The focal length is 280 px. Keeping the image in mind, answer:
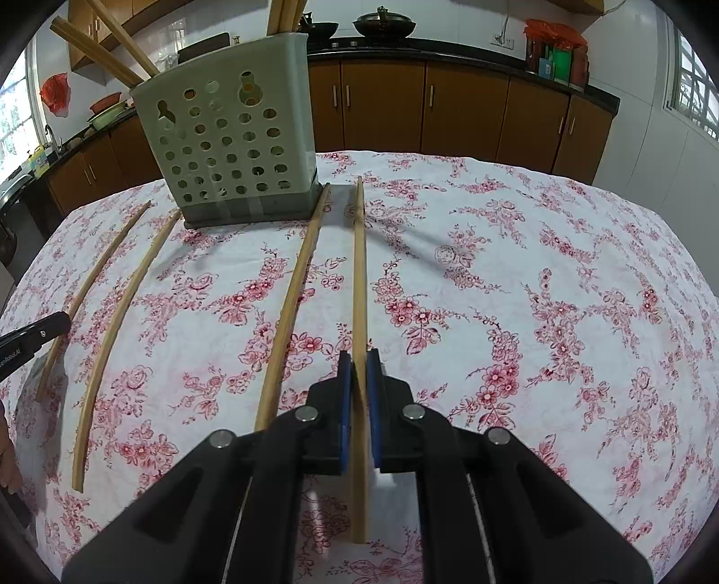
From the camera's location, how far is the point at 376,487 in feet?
0.312

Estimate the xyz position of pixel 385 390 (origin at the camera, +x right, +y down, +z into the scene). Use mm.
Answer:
(10, 33, 89)

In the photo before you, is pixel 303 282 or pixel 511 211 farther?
pixel 511 211

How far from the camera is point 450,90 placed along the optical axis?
98.3 centimetres

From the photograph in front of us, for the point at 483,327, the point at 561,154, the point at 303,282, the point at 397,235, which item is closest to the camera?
the point at 483,327

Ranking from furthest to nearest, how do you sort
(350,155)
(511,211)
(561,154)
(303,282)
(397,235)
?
(561,154) → (350,155) → (511,211) → (397,235) → (303,282)

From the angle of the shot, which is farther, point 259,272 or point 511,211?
point 511,211

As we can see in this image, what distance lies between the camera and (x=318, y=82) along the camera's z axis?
0.994 meters

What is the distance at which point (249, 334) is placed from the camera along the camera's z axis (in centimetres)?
14.7

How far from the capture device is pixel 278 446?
6.1 centimetres

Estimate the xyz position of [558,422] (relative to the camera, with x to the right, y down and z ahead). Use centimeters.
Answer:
(10.4, 6.7, 10.3)

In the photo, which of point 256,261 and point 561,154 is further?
point 561,154

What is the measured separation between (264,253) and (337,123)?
1.253 m

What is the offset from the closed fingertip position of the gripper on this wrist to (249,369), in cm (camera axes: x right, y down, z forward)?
(-5.7, 0.3, 0.3)

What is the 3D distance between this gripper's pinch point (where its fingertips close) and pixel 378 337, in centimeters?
2.2

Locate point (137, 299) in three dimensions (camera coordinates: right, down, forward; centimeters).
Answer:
(-17.2, 0.5, 16.6)

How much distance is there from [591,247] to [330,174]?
0.907ft

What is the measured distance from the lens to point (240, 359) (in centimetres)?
13.6

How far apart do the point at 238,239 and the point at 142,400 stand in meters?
0.141

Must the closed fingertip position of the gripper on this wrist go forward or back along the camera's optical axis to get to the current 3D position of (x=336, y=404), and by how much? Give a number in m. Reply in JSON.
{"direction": "back", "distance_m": 0.048}

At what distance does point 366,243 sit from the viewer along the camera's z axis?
19.4 cm

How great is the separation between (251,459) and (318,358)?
77 mm

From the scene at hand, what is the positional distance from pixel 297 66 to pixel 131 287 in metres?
0.211

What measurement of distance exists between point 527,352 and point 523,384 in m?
0.021

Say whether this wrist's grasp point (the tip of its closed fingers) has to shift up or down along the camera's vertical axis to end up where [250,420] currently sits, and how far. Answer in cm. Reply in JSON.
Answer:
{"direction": "down", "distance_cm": 2.4}

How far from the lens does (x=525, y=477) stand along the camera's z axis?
4.8 centimetres

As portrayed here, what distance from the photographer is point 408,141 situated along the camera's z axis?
1.216m
